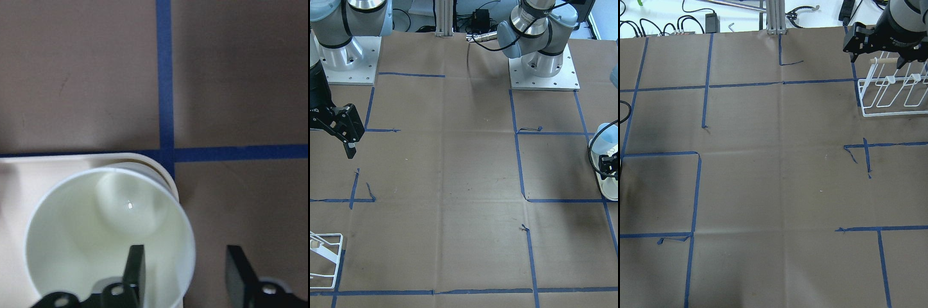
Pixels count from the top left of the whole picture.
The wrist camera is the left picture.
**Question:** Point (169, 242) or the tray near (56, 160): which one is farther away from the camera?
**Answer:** the tray near (56, 160)

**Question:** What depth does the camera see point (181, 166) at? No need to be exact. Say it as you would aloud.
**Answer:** two hundred nine millimetres

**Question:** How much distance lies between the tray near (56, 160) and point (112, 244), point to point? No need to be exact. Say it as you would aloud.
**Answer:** seventy-one millimetres

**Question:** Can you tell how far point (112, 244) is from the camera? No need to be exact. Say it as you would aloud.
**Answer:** two hundred nine millimetres

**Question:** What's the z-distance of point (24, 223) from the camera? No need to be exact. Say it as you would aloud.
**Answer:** two hundred eighteen millimetres

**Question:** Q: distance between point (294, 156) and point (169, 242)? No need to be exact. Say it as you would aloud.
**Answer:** one hundred six millimetres

